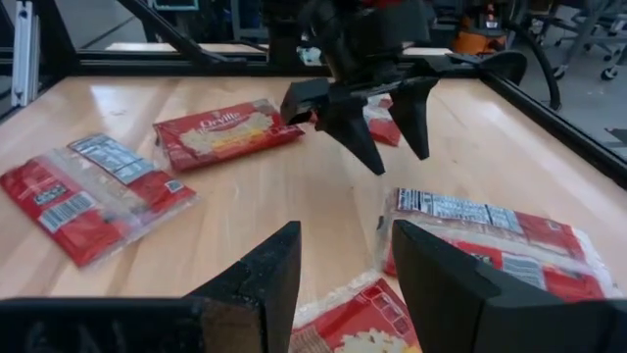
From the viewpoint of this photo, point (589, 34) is 286 centimetres away.
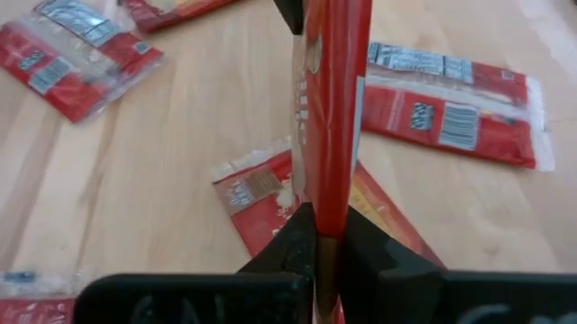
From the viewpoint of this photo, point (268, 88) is 27 centimetres away.
